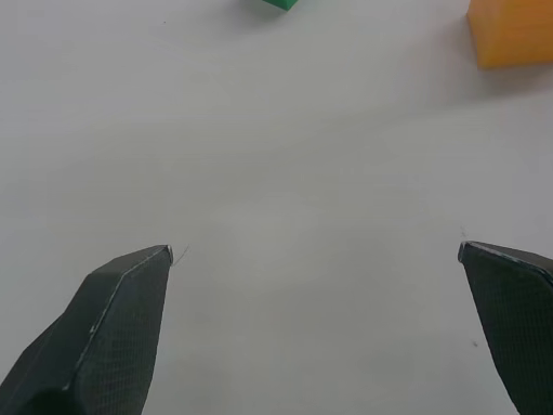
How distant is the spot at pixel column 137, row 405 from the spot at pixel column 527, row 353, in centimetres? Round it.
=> 7
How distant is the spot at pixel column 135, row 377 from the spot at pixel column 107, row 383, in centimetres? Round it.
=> 1
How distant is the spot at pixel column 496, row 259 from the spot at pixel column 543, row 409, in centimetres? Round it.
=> 3
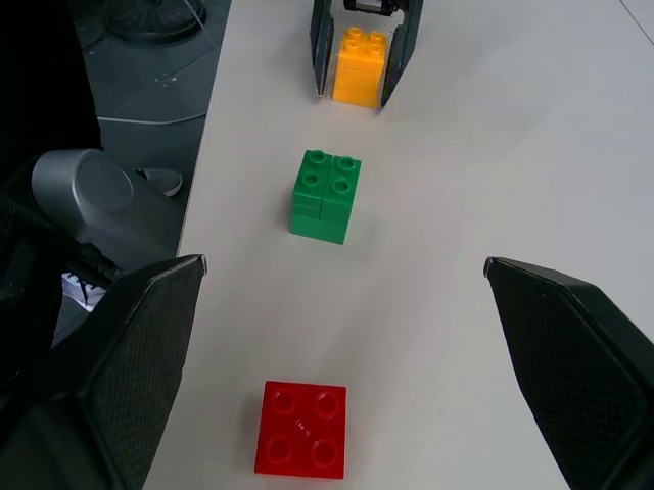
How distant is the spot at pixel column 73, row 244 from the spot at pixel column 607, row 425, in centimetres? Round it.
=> 40
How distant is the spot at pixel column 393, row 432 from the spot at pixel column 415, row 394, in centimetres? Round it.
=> 2
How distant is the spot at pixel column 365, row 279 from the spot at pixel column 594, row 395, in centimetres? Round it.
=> 16
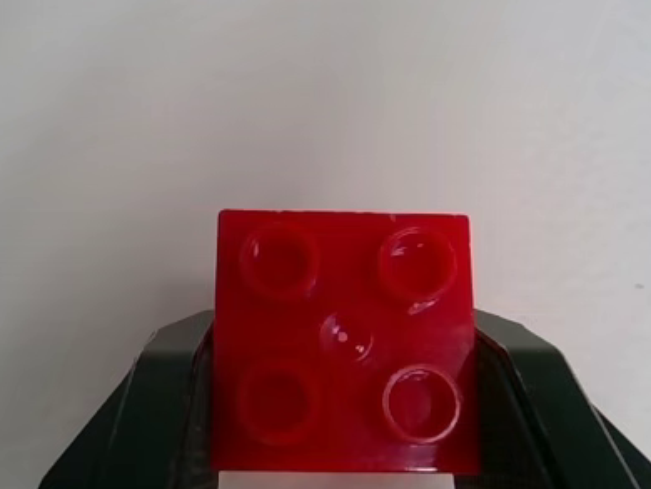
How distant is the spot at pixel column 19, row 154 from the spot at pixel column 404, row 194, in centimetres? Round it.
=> 8
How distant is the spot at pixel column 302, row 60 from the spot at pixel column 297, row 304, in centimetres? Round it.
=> 8
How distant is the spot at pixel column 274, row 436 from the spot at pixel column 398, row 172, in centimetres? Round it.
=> 7
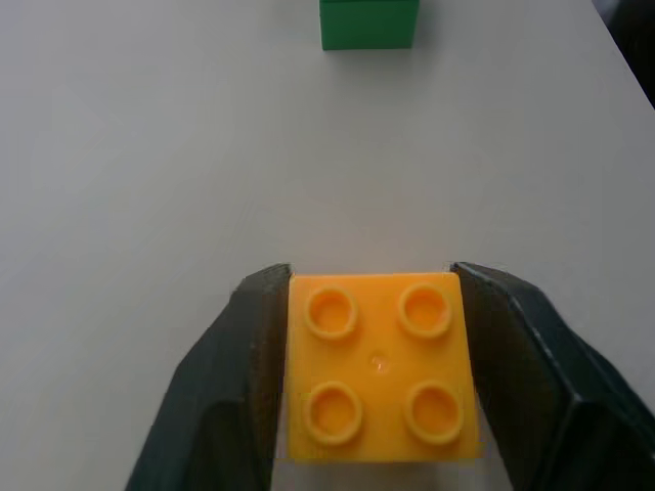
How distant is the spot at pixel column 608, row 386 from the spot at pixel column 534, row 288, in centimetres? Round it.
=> 2
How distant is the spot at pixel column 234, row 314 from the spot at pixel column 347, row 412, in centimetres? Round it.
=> 3
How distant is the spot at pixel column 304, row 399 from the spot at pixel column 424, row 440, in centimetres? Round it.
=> 2
